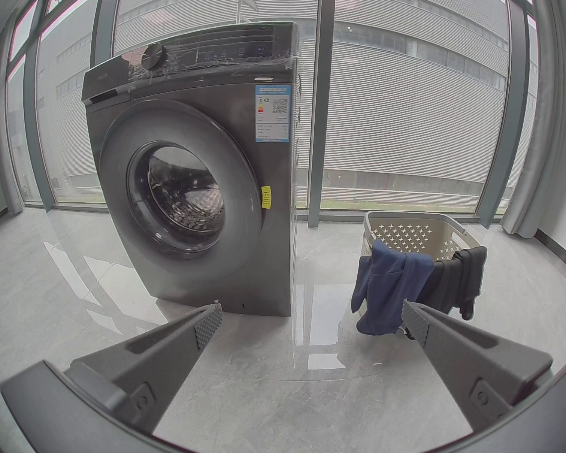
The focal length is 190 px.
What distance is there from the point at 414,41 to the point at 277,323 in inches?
62.83

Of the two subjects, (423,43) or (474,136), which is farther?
(474,136)

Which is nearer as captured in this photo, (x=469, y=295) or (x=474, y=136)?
(x=469, y=295)

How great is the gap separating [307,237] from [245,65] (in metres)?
0.931

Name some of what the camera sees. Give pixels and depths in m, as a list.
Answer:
- washing machine (196, 175): 0.458 m

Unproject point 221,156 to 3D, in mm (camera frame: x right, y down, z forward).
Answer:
(-121, -132, 357)

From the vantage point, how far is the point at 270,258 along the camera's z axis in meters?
0.523

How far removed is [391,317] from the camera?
18.27 inches

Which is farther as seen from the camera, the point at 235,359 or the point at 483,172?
the point at 483,172

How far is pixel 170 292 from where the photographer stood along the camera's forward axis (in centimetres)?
68.0

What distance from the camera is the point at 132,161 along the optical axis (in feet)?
1.369

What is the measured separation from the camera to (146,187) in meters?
0.511

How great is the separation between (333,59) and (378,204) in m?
0.972

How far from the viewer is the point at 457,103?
0.808 metres

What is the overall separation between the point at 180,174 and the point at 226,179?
0.178m

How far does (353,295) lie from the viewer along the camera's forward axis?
1.815 feet

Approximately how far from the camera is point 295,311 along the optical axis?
2.319ft

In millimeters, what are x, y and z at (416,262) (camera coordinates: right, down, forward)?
(320, 94, 407)
